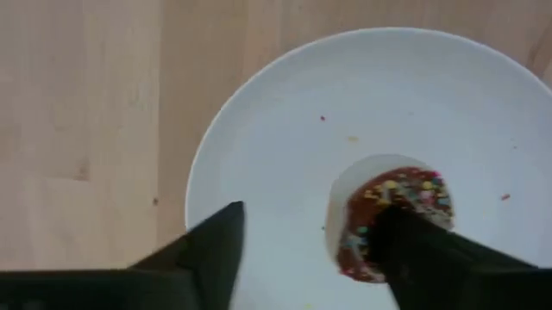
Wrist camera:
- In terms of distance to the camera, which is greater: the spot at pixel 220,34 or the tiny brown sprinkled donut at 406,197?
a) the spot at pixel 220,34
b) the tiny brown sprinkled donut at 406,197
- a
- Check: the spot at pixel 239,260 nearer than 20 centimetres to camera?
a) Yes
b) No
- a
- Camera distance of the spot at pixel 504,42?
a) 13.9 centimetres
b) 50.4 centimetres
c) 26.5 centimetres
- a
